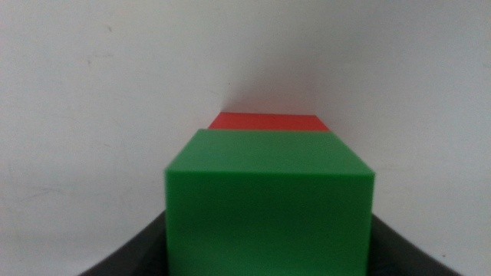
In this image, is the green cube less than 2 centimetres from the tips of the fingers? Answer: no
